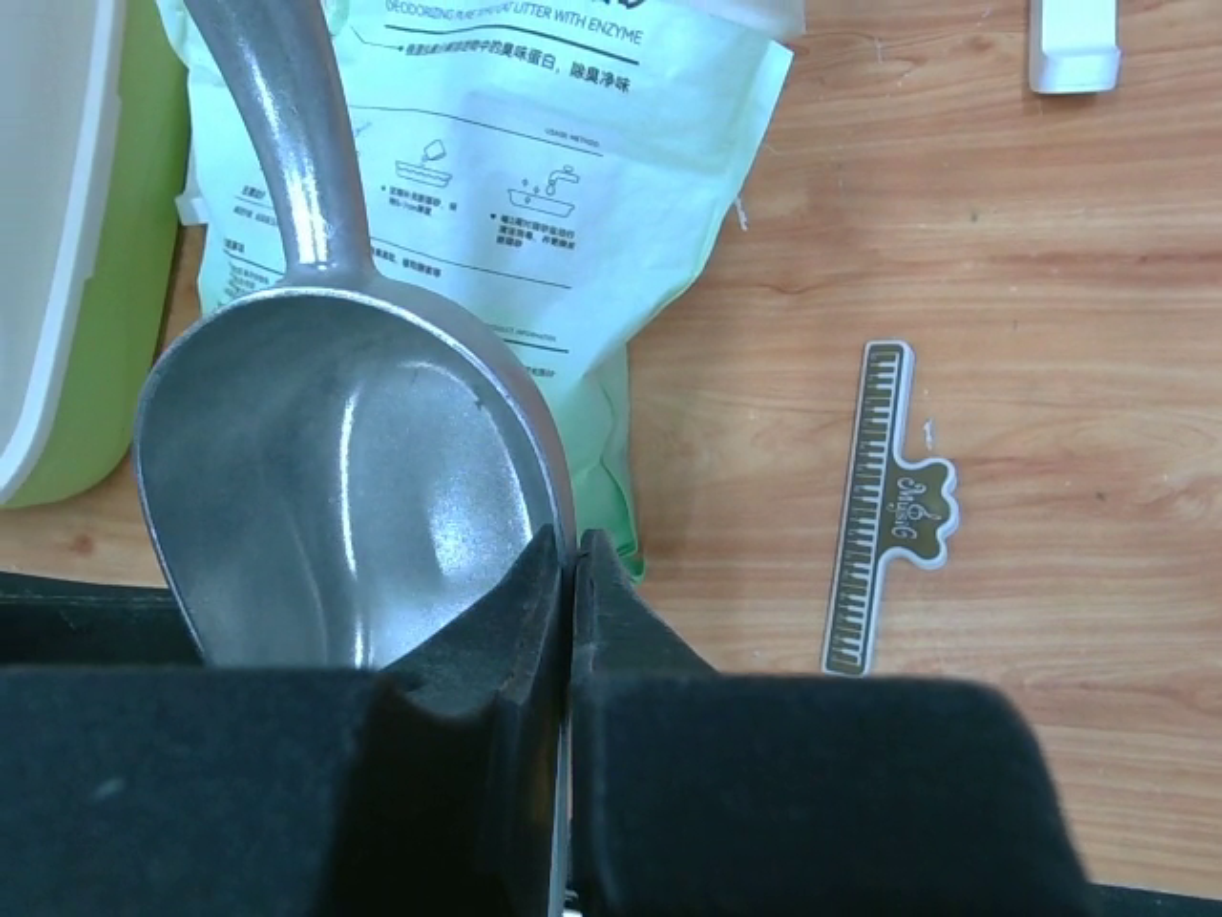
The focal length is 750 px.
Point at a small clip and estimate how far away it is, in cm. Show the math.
Pixel: (883, 501)
Edges: (844, 504), (957, 519)
Span in the image = sqrt((957 - 844)**2 + (519 - 504)**2) = 114 px
True span ~ 4.6 cm
Depth = focal length * true span / span in the image = 750 * 4.6 / 114 = 30.3 cm
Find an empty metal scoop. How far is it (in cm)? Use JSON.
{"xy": [365, 497], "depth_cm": 15.8}
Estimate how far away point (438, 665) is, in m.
0.08
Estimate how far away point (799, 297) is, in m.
0.35
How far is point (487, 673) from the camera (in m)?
0.08
